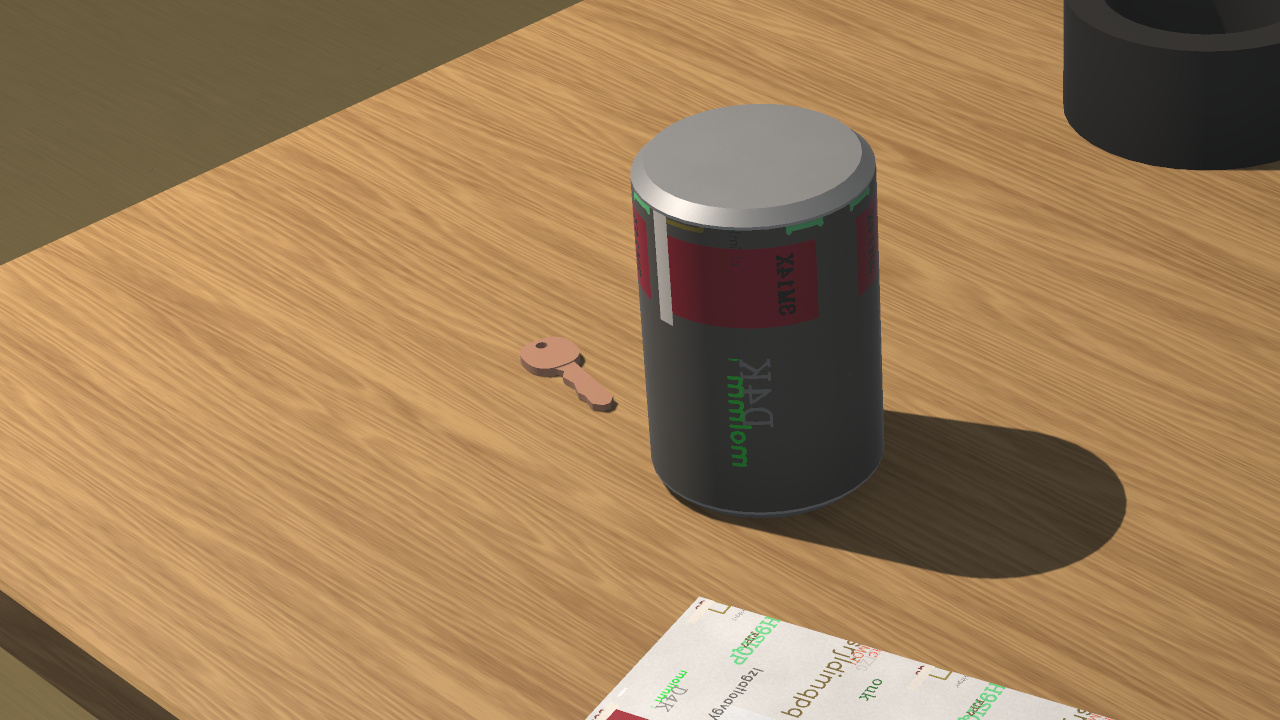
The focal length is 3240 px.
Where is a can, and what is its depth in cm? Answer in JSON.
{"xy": [760, 308], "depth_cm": 95.9}
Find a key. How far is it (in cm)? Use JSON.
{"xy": [567, 366], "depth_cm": 108.1}
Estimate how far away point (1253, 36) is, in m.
1.155
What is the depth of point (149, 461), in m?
1.053
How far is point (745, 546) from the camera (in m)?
0.992
